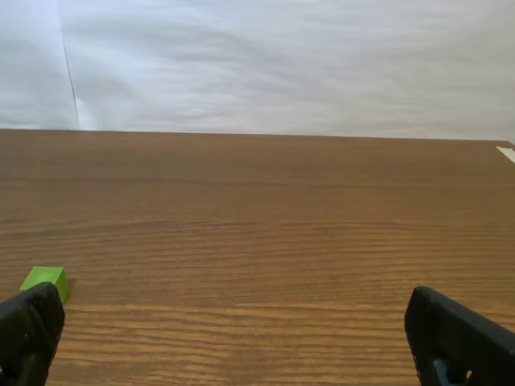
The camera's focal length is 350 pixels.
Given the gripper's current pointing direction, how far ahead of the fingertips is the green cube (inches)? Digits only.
6.3
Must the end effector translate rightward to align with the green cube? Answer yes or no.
No.
